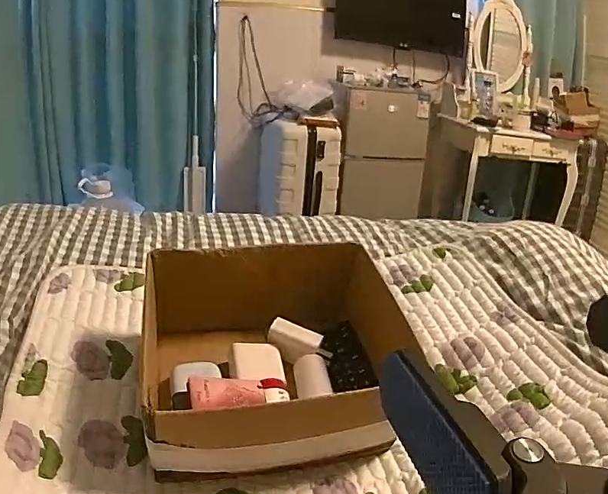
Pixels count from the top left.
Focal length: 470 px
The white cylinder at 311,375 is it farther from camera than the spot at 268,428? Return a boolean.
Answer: True
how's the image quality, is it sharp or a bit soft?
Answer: a bit soft and grainy
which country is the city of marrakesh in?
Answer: marrakesh is in morocco.
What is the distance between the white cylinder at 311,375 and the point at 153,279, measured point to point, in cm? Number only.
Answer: 17.5
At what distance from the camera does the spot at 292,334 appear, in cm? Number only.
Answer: 45.9
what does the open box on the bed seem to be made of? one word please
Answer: cardboard
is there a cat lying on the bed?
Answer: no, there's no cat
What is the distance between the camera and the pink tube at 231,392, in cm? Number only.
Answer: 38.0
